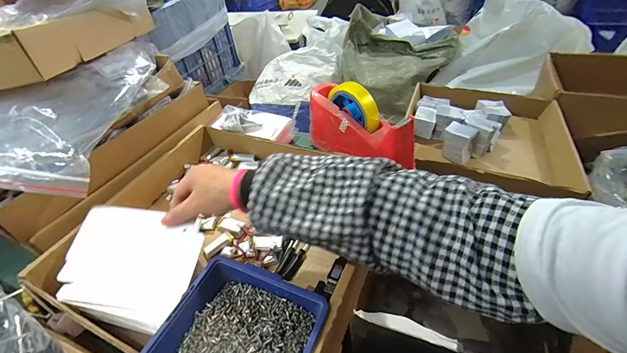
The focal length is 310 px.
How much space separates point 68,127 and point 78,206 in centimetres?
11.4

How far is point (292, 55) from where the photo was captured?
131.0 centimetres

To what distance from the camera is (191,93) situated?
22.59 inches

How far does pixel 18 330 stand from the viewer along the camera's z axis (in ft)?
0.89

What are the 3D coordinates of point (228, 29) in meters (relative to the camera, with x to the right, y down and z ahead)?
(-0.452, -0.779, 1.633)

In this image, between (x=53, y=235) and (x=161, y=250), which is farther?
(x=53, y=235)

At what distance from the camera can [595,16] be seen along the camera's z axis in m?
1.97

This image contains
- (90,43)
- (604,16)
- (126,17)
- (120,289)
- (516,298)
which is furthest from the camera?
(604,16)

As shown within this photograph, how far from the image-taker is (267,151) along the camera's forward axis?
551 mm

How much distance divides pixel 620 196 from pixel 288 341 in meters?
0.76

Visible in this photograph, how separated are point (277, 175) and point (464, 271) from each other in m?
0.19

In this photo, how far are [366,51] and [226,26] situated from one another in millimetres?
778

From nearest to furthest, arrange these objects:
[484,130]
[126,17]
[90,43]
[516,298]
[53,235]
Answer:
[516,298], [53,235], [90,43], [126,17], [484,130]

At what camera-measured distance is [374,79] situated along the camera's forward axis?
1260mm

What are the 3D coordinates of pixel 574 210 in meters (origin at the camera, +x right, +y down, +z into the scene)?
(0.177, 0.023, 0.209)

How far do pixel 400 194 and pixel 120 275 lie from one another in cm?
32.4

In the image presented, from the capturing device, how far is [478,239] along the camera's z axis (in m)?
0.24

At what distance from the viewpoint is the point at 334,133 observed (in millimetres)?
517

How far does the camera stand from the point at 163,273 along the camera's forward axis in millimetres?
346

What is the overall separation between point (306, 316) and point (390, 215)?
5.34 inches

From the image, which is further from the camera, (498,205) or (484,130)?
(484,130)

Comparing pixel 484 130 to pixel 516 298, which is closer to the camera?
pixel 516 298

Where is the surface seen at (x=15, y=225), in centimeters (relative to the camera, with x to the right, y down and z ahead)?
(-38.4, 6.4, 39.7)
